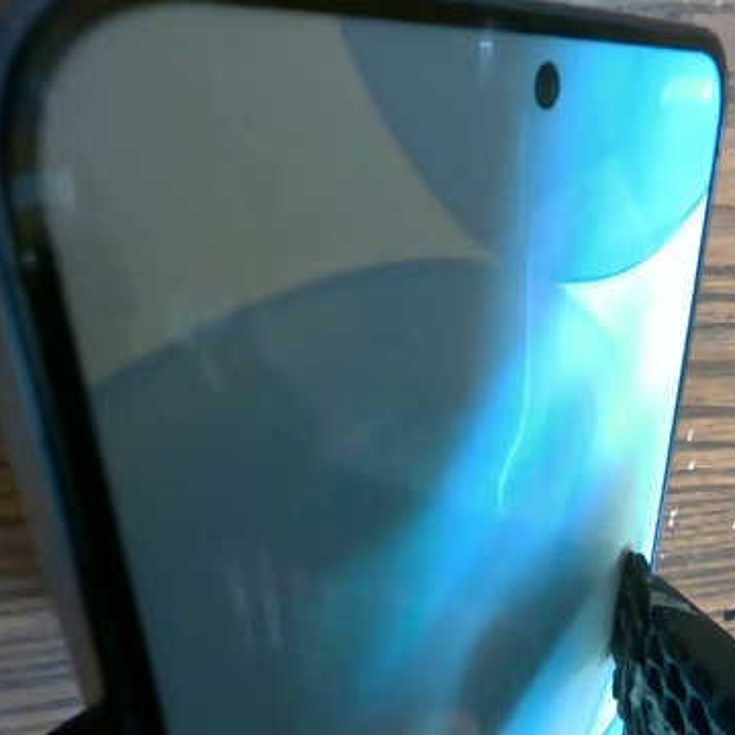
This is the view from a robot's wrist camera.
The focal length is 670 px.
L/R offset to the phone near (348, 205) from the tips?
Looks like 1.2 cm left.

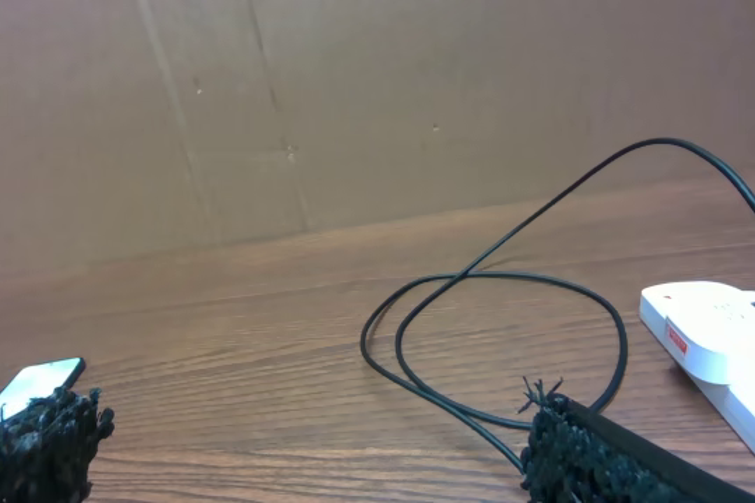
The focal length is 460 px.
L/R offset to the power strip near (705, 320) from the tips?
Looks like 22.8 cm right.

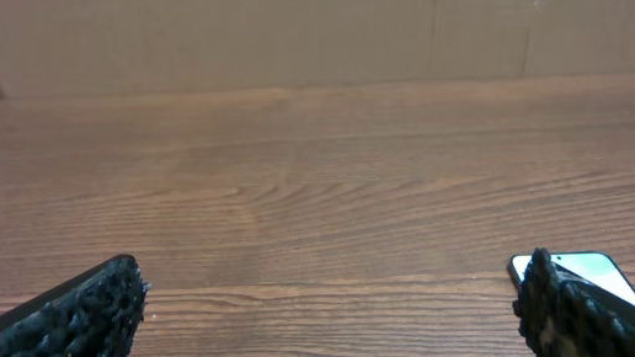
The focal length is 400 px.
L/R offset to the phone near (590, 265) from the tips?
Looks like 18.6 cm right.

